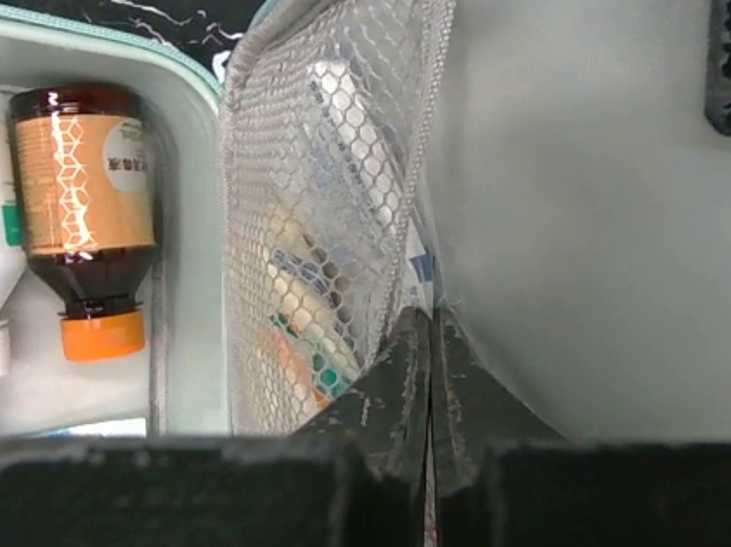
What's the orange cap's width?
15 millimeters.
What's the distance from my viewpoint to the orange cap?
250 millimeters.
